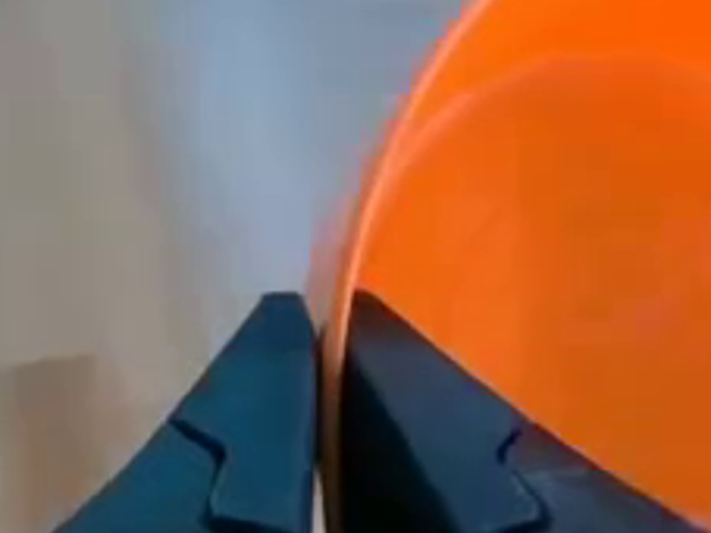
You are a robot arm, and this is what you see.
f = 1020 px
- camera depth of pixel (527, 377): 14.0 centimeters
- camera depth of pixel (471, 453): 7.3 centimeters
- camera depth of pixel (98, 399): 34.9 centimeters
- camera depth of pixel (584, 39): 13.7 centimeters
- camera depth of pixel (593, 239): 14.3 centimeters
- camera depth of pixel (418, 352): 9.1 centimeters
